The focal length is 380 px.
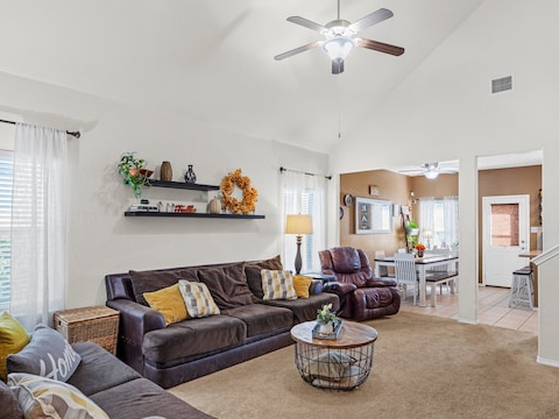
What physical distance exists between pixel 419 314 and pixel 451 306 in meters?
0.90

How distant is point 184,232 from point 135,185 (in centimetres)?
89

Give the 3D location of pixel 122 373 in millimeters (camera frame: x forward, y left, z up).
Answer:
(2400, 961, -1007)

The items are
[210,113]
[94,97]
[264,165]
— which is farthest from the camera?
[264,165]

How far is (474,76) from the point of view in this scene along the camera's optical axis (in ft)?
17.0

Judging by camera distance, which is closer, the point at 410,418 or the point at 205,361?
the point at 410,418

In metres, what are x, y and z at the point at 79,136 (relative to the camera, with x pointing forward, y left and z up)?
(3.81, 1.94, 0.71)

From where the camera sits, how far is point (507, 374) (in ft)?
11.3

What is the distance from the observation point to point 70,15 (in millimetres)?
3185

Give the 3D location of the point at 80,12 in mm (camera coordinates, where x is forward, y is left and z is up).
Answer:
(3196, 1618, 1612)

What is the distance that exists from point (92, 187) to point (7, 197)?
0.70m

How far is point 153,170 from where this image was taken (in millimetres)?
4379

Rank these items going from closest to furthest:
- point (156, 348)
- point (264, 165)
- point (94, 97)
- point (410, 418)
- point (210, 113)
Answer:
point (410, 418)
point (156, 348)
point (94, 97)
point (210, 113)
point (264, 165)

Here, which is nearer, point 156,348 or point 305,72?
point 156,348

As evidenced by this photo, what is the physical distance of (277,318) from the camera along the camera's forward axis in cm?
410

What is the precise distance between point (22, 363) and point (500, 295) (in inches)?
307

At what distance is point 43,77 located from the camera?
358cm

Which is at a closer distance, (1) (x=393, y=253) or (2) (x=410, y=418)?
(2) (x=410, y=418)

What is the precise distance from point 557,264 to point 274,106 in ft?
12.4

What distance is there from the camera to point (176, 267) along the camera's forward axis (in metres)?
4.60

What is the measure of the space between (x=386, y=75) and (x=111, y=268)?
450 cm

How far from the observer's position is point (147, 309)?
351 cm

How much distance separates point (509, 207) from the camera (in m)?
8.11
